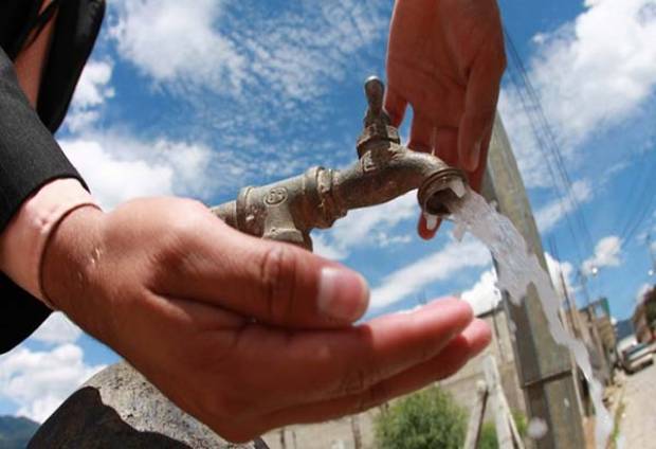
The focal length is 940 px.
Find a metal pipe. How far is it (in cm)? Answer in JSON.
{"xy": [343, 186], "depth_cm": 68.0}
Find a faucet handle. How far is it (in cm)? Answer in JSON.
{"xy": [376, 119], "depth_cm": 70.4}
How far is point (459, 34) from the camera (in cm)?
76.8
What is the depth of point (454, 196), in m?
0.67
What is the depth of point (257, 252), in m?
0.35
